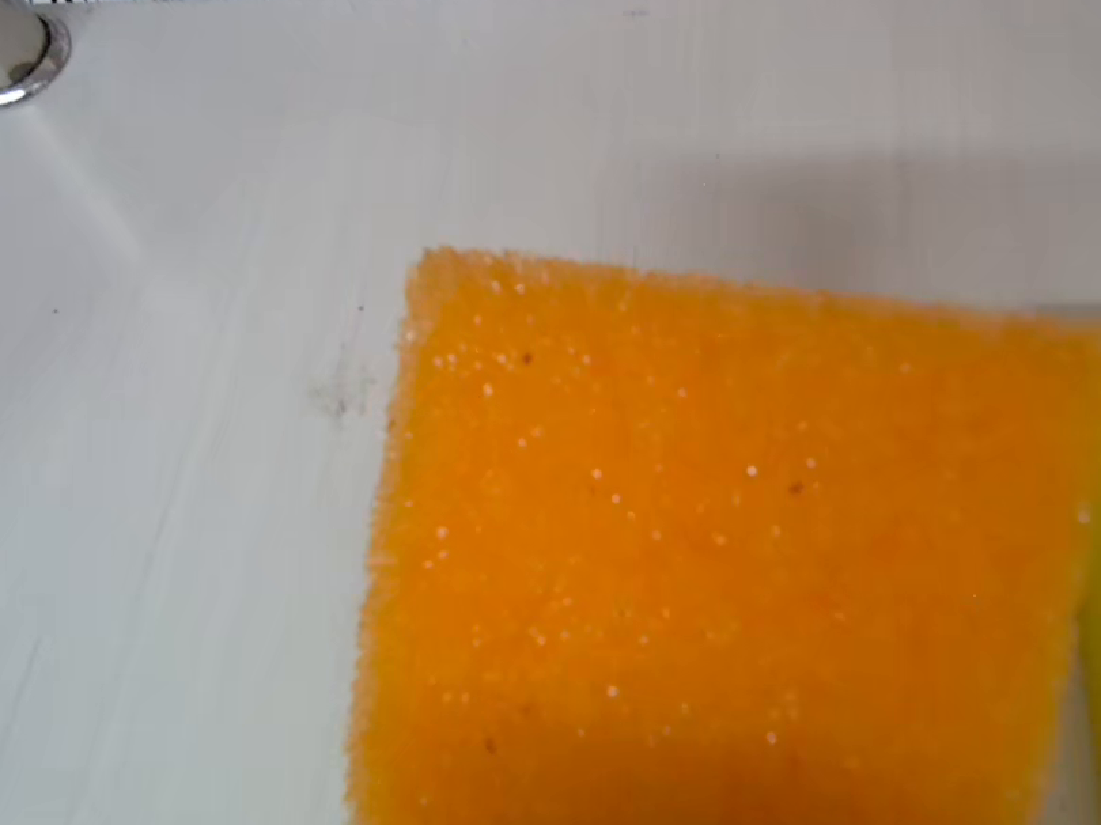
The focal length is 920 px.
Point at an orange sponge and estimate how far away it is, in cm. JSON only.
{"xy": [726, 553], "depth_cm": 8.3}
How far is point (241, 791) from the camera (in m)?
0.16
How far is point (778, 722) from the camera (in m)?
0.08
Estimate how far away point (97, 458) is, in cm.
18.8
